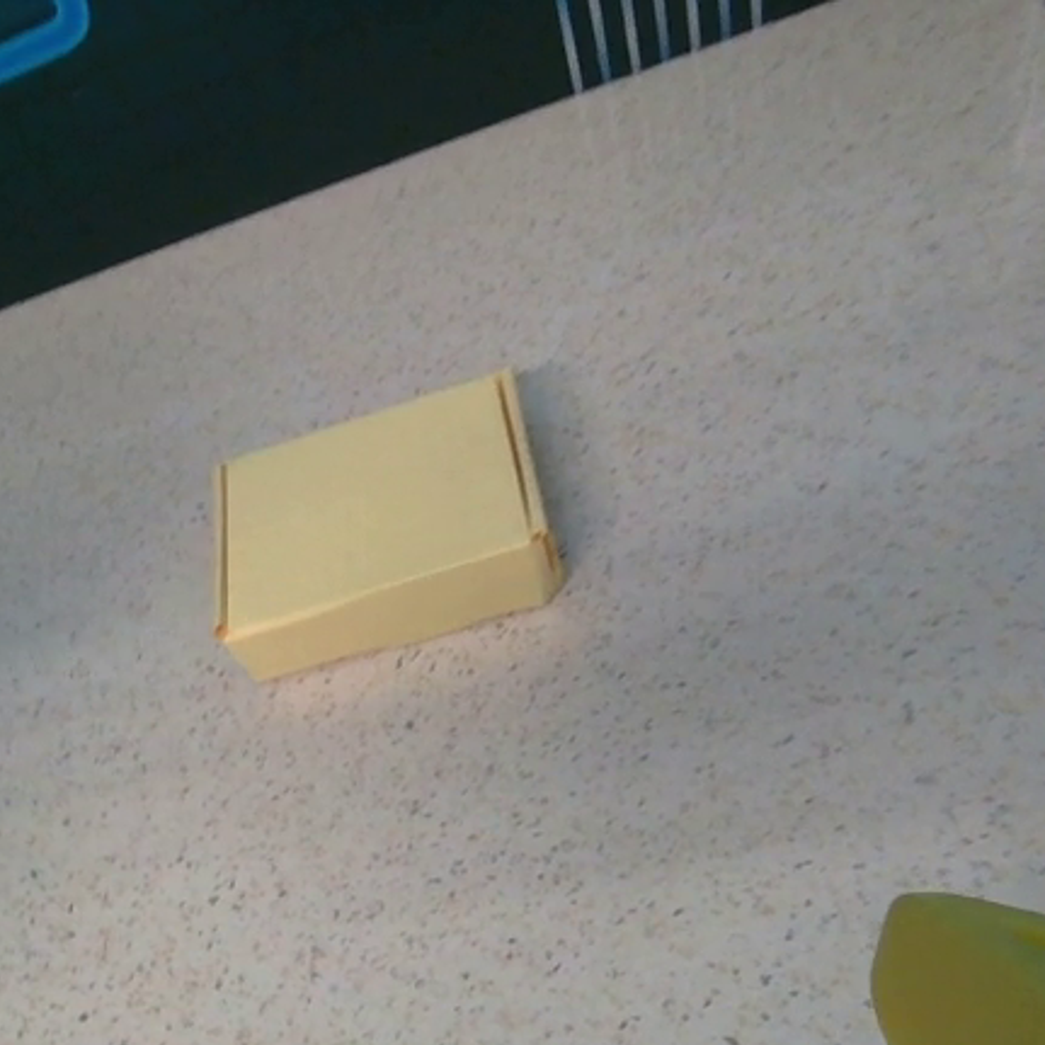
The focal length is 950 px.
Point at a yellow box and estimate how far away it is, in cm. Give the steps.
Location: (391, 527)
Edge pixels: (215, 579), (536, 484)
Size in pixels = √((536 − 215)² + (579 − 484)²) = 335 px
Actual size ≈ 15.1 cm
Distance = focal length × actual size ÷ size in pixels = 950 × 15.1 ÷ 335 = 42.8 cm
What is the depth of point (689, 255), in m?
0.497
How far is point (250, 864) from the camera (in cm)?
40.1
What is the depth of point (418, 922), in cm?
36.4
